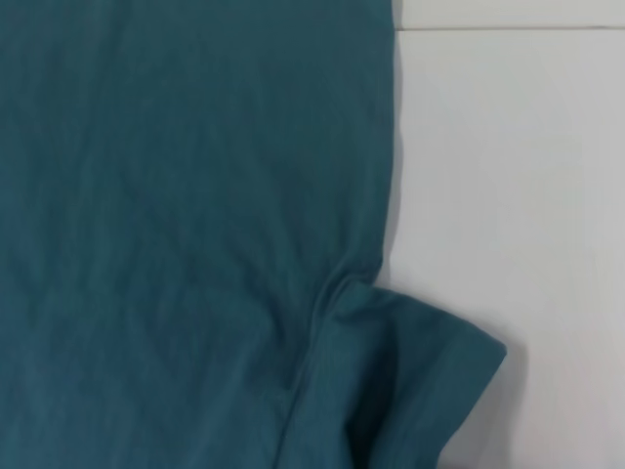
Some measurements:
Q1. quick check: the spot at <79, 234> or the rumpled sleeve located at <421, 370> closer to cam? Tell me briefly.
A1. The rumpled sleeve located at <421, 370> is closer.

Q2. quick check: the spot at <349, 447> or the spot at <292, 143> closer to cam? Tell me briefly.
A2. The spot at <349, 447> is closer.

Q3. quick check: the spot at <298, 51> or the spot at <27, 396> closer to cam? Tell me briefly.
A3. The spot at <27, 396> is closer.

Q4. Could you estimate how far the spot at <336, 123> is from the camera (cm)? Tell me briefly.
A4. The depth is 31.8 centimeters.

